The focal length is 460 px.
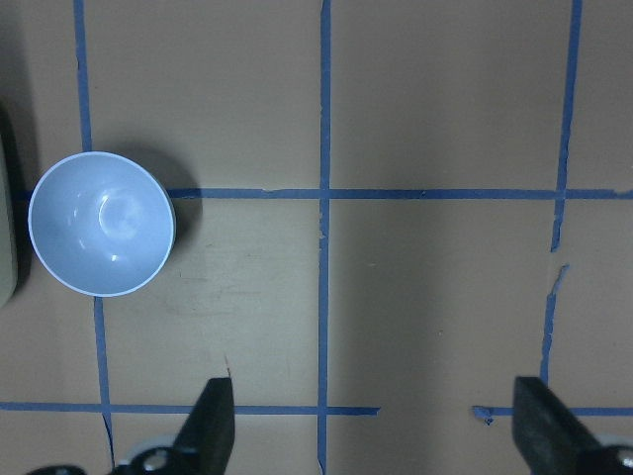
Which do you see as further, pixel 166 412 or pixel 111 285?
pixel 166 412

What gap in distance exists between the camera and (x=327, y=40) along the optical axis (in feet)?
1.465

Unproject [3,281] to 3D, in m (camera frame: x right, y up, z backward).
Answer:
(-0.321, -0.043, -0.465)

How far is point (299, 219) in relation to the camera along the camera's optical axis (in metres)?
0.475

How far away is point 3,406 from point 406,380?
0.454m

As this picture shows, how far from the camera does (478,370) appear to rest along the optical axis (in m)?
0.498

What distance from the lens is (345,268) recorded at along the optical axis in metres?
0.483

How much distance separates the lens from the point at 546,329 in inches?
19.28

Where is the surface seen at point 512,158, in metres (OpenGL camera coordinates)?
(0.195, 0.081, -0.461)

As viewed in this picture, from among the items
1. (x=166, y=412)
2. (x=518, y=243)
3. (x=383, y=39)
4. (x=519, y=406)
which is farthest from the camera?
(x=166, y=412)

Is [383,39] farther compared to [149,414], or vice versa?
[149,414]

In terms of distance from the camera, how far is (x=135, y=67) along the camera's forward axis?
454 millimetres

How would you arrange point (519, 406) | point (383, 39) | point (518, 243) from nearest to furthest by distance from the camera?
1. point (519, 406)
2. point (383, 39)
3. point (518, 243)

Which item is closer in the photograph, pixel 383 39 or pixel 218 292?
pixel 383 39

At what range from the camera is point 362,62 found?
44.9 cm

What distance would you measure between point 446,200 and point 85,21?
399 mm

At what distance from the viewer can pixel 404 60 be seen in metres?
0.448

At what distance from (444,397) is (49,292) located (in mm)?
444

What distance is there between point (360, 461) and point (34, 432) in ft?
1.222

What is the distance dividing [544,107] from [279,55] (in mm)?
266

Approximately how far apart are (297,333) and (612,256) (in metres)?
0.340

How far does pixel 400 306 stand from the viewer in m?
0.488

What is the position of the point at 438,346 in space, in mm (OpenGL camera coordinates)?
(129, -116, -495)
